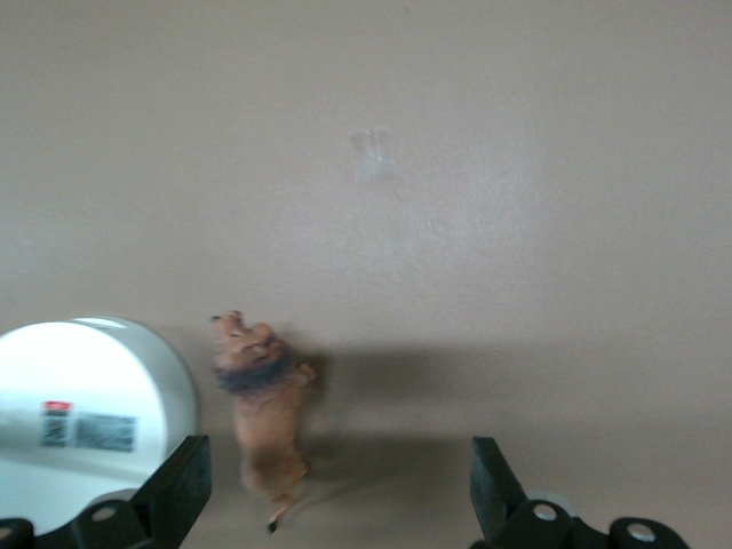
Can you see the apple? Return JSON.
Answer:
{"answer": false}
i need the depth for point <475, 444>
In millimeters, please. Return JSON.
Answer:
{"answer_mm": 143}
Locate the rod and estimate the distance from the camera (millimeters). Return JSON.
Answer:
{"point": null, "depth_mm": null}
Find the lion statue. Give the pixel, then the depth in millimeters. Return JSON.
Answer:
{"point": [264, 420], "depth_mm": 208}
